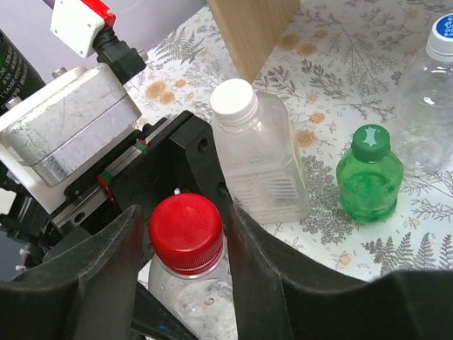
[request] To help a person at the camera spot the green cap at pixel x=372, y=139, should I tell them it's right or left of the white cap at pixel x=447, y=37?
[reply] left
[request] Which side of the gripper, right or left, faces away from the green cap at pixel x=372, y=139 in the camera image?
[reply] left
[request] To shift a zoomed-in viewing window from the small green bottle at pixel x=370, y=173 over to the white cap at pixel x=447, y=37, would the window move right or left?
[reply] right
